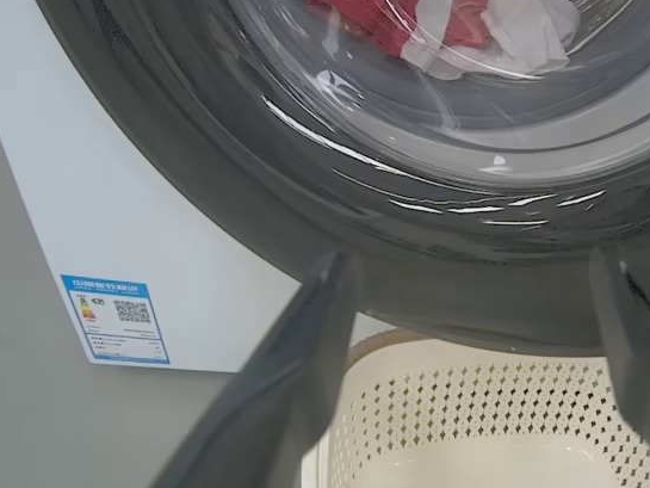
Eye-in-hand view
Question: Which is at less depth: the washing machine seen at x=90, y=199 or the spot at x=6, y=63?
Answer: spot at x=6, y=63

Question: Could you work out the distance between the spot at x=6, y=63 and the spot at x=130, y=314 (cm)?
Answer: 22.6

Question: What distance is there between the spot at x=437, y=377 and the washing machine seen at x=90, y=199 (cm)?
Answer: 28.3

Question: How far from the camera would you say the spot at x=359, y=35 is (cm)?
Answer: 38.3

